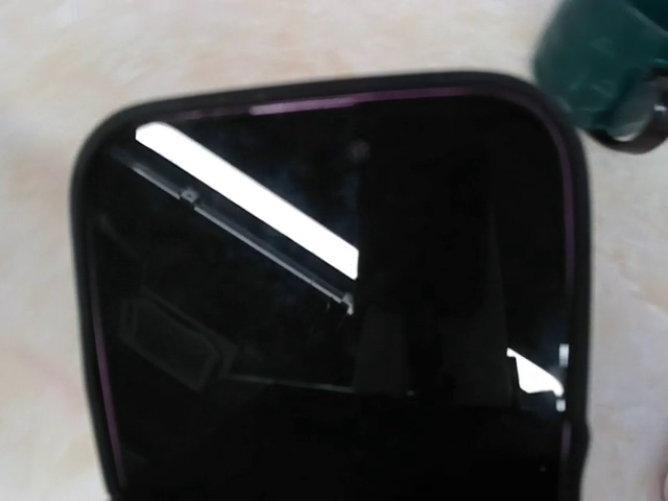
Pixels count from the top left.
I'm wondering how far the spot at x=80, y=33 is from the spot at x=67, y=129. In centimeters, please.
6.7 centimetres
Could you estimate how far the spot at x=633, y=98 is from the camera? In centimeters, please.
24.6 centimetres
Taking 20 centimetres as the threshold, is the spot at x=67, y=129 beyond it from the camera?
yep
What's the distance between the spot at x=82, y=103 and the spot at x=310, y=30? In centimeters, please.
13.0 centimetres
What is the direct line distance between the spot at x=289, y=30 and the spot at x=640, y=352? In centimeters, please.
25.0 centimetres
